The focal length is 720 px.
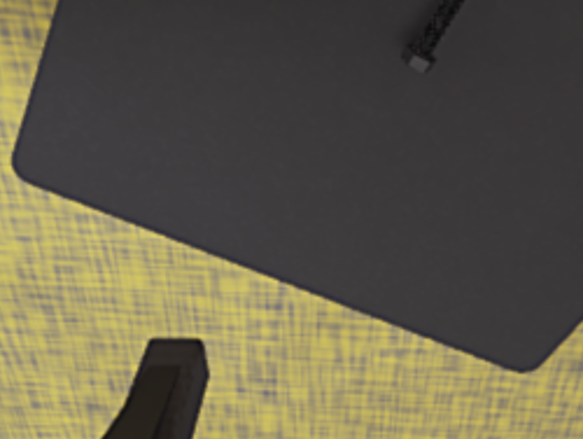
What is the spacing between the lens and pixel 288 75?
0.763 feet

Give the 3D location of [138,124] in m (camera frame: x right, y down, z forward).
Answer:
(-0.051, -0.033, 0.252)

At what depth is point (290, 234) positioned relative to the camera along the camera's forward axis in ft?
0.90

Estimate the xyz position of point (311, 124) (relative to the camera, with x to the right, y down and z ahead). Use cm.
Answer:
(0.7, -3.2, 24.3)

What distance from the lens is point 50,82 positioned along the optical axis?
0.25m

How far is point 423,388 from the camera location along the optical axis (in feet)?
1.05

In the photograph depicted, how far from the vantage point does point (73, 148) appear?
10.30 inches

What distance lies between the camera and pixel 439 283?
280mm

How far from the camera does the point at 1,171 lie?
0.27 metres

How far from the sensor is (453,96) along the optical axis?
0.751 feet
